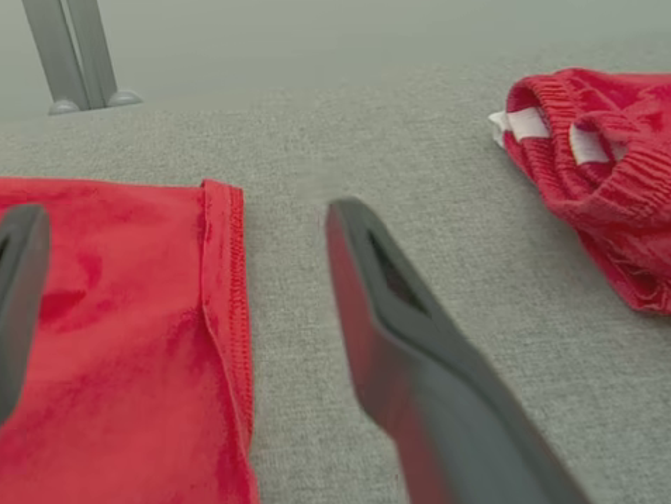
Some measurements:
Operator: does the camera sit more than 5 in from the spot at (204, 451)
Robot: yes
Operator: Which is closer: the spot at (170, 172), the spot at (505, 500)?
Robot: spot at (505, 500)
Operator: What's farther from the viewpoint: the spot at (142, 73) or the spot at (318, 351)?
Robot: spot at (142, 73)
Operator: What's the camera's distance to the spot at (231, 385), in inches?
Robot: 9.2
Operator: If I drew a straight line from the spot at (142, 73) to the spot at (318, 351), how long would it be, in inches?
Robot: 21.3
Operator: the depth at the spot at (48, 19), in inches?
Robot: 25.8
